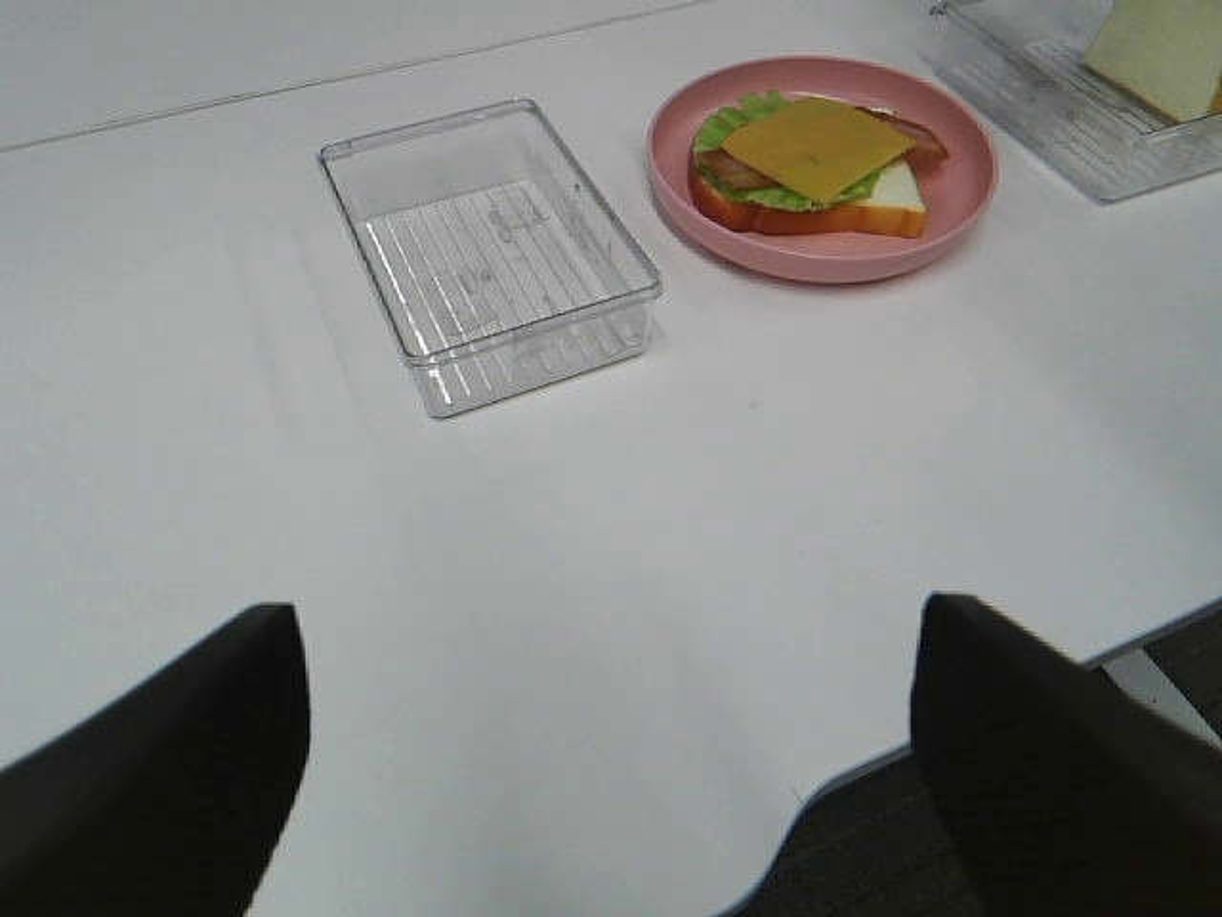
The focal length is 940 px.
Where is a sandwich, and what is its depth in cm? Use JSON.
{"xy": [812, 163], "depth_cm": 55.7}
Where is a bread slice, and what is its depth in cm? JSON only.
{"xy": [1156, 48], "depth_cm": 62.7}
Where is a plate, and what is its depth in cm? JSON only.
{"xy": [957, 190], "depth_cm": 56.9}
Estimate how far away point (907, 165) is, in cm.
57.4
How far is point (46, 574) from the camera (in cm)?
41.4
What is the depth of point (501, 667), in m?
0.384
